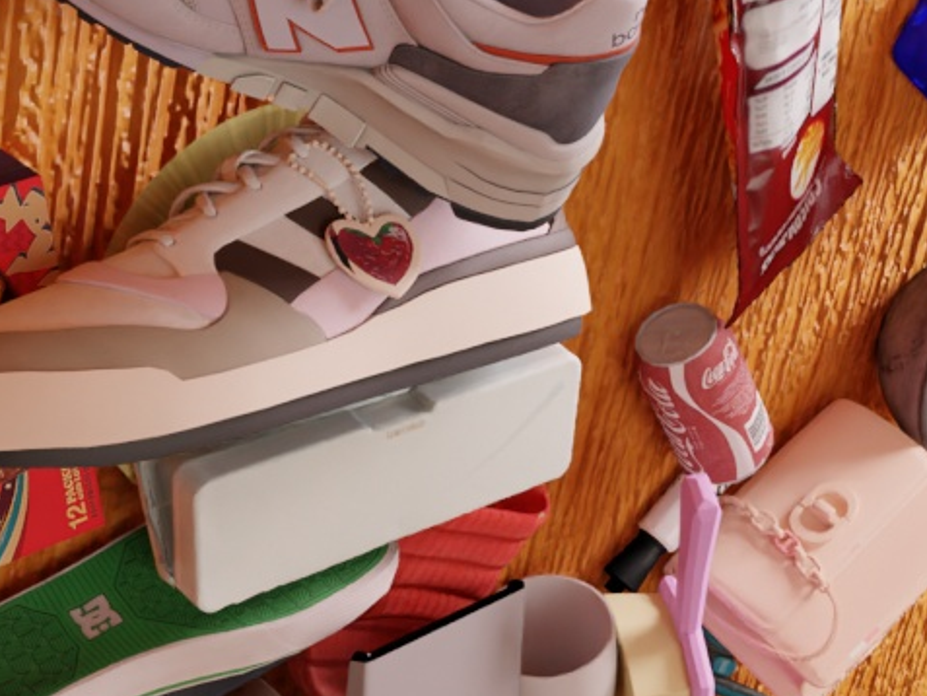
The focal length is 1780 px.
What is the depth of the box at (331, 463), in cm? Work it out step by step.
Edges: (151, 544), (575, 423)
Real span ~ 18.7 cm
Span in pixels = sqrt((575 - 151)**2 + (544 - 423)**2) = 441 px
Depth = focal length * real span / span in pixels = 1780 * 18.7 / 441 = 75.5 cm
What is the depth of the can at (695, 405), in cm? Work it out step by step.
Edges: (658, 309), (743, 480)
Real span ~ 10.0 cm
Span in pixels = sqrt((743 - 658)**2 + (480 - 309)**2) = 191 px
Depth = focal length * real span / span in pixels = 1780 * 10.0 / 191 = 93.2 cm
